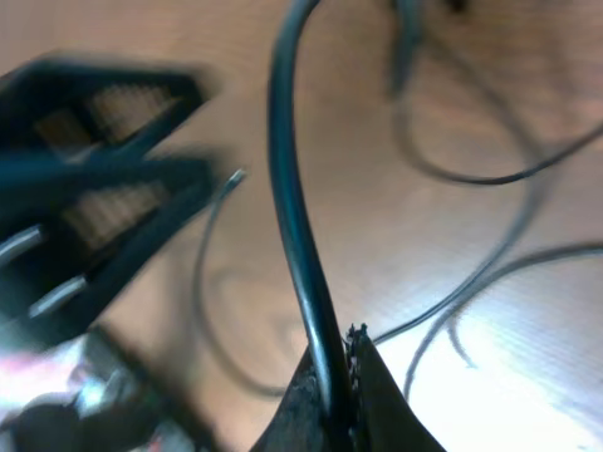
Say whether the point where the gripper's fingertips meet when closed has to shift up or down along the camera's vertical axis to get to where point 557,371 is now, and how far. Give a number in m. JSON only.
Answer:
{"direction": "down", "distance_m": 0.057}

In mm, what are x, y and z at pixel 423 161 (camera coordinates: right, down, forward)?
(95, -50, 309)

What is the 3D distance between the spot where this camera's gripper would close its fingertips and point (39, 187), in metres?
0.098

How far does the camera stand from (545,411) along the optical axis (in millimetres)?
249

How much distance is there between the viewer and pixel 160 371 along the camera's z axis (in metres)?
0.540

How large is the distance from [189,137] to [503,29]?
367 mm

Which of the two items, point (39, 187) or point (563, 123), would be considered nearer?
point (39, 187)

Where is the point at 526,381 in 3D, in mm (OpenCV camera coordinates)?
(148, 102, 257)

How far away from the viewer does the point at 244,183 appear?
0.443 meters

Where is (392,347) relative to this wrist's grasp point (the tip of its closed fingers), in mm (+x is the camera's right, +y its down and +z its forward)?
(67, 62, 227)

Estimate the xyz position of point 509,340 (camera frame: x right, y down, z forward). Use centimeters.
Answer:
(14.0, 7.7, 26.5)

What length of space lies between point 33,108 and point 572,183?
0.960 feet

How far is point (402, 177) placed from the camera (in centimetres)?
32.0

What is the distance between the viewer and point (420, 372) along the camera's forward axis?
30.6 cm

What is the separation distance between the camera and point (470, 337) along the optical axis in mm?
282

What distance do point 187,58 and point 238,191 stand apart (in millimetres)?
199

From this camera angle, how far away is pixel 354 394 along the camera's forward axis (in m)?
0.074

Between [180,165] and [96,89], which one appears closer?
[180,165]

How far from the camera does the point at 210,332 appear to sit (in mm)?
473

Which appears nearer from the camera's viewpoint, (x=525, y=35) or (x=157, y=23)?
(x=525, y=35)

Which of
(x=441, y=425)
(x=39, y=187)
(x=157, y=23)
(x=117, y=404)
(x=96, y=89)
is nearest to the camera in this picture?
(x=39, y=187)

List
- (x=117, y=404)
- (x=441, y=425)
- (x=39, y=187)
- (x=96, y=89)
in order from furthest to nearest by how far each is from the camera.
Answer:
(x=117, y=404)
(x=441, y=425)
(x=96, y=89)
(x=39, y=187)

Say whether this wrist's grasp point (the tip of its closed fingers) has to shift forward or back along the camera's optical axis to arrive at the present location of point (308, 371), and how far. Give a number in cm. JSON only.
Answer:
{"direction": "back", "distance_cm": 1.7}

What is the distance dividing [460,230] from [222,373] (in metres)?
0.308

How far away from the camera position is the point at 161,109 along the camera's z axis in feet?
0.694

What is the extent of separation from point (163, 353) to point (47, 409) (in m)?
0.134

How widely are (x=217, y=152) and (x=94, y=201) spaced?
352mm
